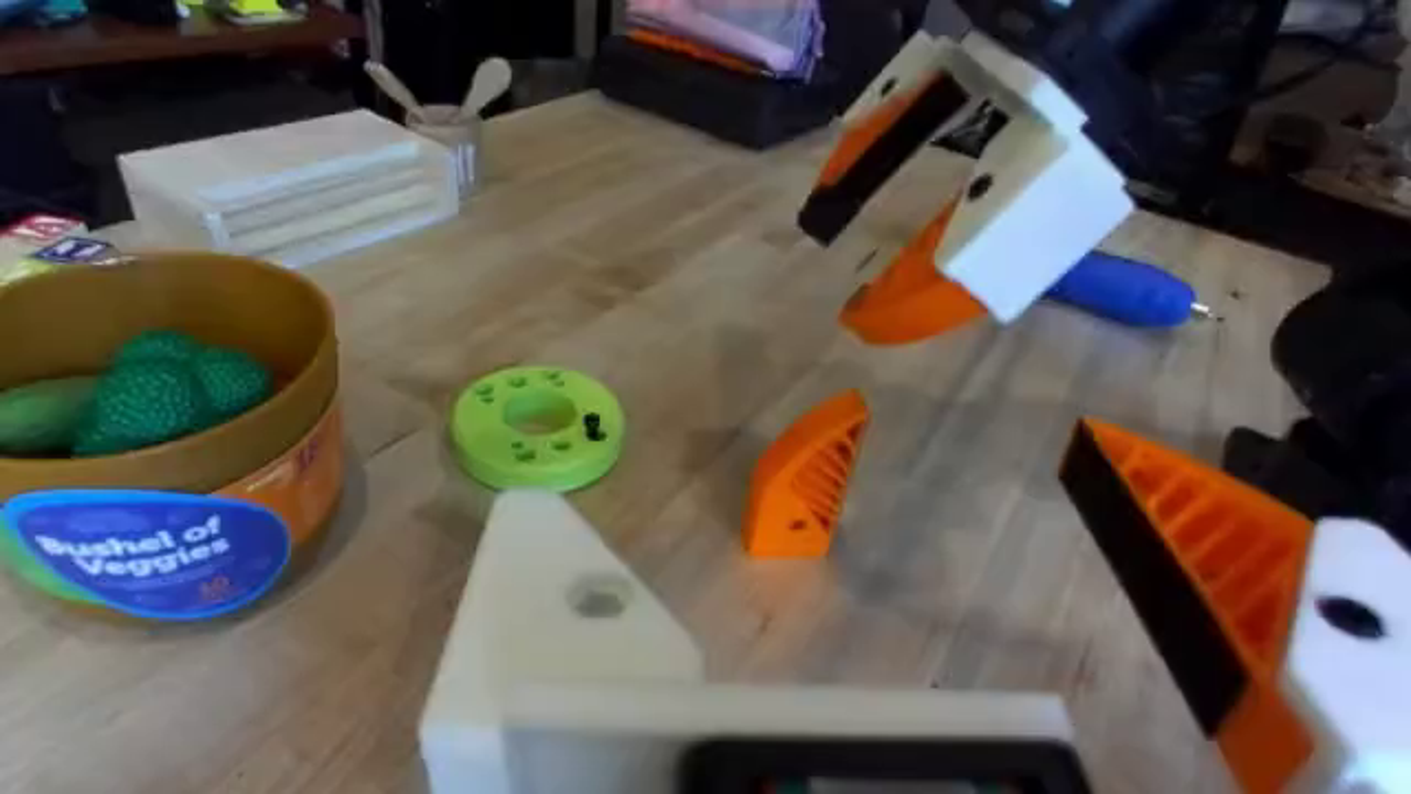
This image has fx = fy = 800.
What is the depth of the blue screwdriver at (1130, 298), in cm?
59.4
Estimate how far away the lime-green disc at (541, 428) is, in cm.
40.5
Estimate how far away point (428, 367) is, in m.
0.474
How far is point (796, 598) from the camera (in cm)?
36.5
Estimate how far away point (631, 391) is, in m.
0.478
